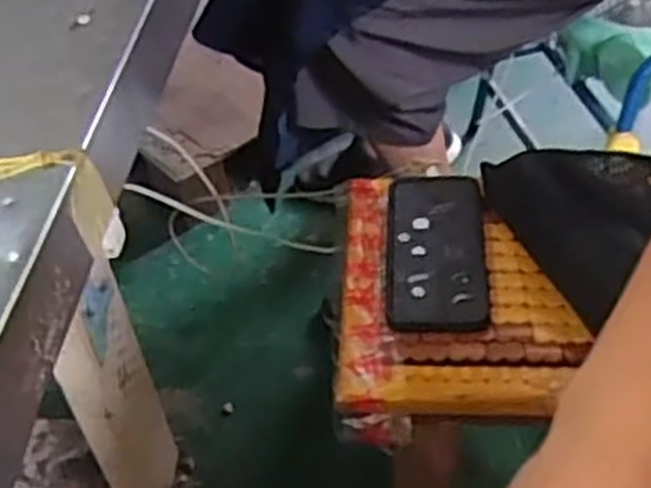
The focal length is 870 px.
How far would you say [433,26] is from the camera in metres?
0.957

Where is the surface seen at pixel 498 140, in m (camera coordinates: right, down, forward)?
(0.275, -0.167, 1.416)

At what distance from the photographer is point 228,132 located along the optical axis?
5.286 ft

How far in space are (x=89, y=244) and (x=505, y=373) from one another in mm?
330

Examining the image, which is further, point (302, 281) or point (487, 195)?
point (302, 281)

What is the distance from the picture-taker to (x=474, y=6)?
0.947m

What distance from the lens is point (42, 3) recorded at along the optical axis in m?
0.618

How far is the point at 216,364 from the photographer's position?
1.257m

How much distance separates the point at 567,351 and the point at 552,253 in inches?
2.98

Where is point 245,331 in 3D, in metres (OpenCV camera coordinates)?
(-0.119, 0.129, 1.296)

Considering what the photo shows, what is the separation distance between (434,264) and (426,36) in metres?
0.353

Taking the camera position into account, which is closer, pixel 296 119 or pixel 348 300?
pixel 348 300

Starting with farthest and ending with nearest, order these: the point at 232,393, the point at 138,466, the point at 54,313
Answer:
the point at 232,393
the point at 138,466
the point at 54,313

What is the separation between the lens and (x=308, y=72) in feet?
3.185

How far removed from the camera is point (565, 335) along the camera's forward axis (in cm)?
67.1

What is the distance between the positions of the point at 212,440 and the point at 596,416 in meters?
0.847

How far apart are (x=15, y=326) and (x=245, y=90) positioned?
1168 mm

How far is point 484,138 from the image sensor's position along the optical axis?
1412mm

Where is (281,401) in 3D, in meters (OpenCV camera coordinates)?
(-0.062, 0.216, 1.209)

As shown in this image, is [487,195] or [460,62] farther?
[460,62]

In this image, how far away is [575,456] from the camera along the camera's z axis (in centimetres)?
39.7

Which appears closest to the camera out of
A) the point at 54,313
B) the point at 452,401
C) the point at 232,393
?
the point at 54,313

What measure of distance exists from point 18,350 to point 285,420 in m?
0.806
